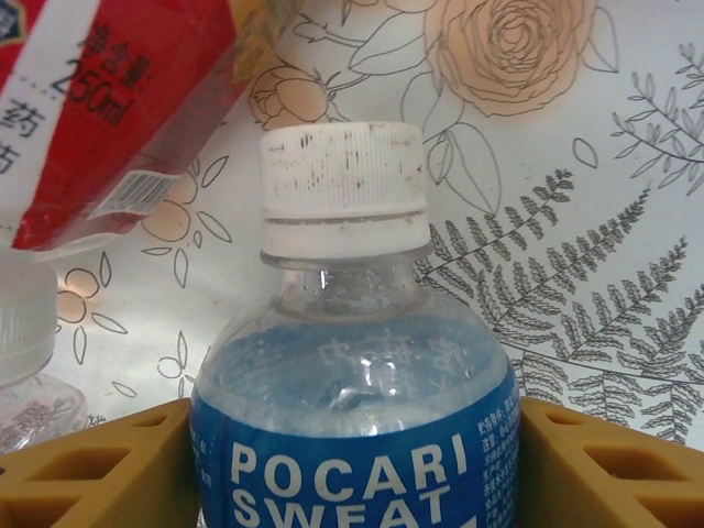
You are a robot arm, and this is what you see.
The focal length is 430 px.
**How far into the scene is the Pocari Sweat bottle at (352, 440), counting from the camera? I need it in mm. Roughly is fine. Use a full sentence.**
The range from the camera to the Pocari Sweat bottle at (352, 440) is 61 millimetres.

**How far into the scene is pixel (91, 163), counting from the camera? I need it in mm. Roughly is fine. Use a full sentence.**
The range from the camera to pixel (91, 163) is 64 millimetres.

**How far into the scene is pixel (316, 271), counting from the camera? I need it in mm. Roughly is fine. Use a full sentence.**
The range from the camera to pixel (316, 271) is 79 millimetres.

**How far into the scene is pixel (493, 508), counting from the camera? I need it in mm. Roughly is fine. Use a full sentence.**
The range from the camera to pixel (493, 508) is 69 millimetres.

